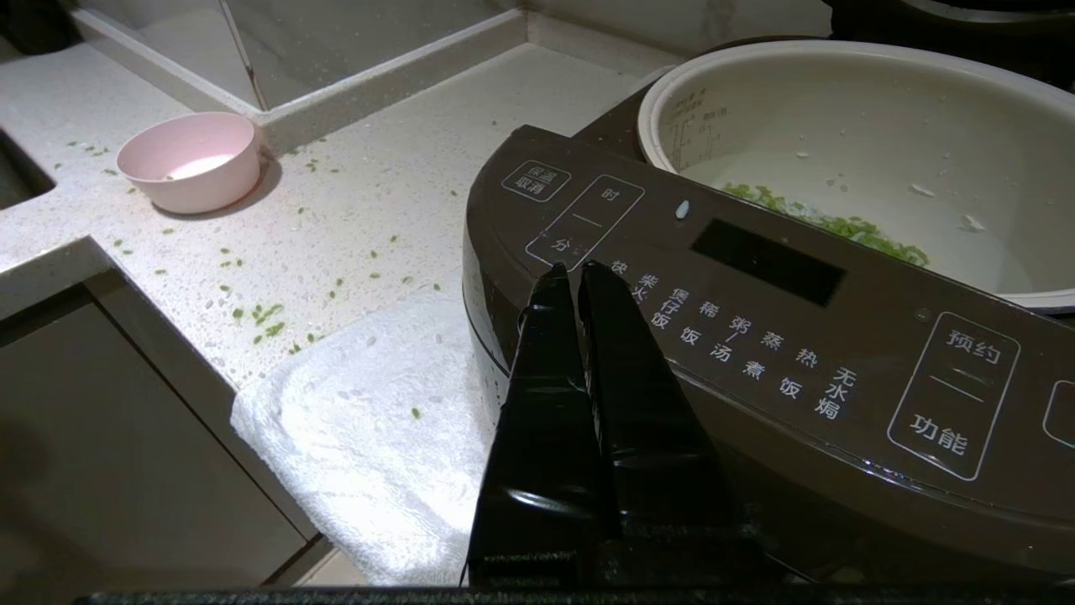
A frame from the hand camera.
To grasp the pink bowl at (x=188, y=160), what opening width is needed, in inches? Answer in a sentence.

Edge to edge, the pink bowl at (x=188, y=160) spans 4.6 in.

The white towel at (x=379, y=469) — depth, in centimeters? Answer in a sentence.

The depth of the white towel at (x=379, y=469) is 31.9 cm.

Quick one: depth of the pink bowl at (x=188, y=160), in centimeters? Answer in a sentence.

From the viewpoint of this photo, the pink bowl at (x=188, y=160) is 54.6 cm away.

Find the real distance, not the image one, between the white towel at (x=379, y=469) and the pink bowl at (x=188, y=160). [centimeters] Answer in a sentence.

Taking depth into account, the white towel at (x=379, y=469) and the pink bowl at (x=188, y=160) are 42.5 cm apart.

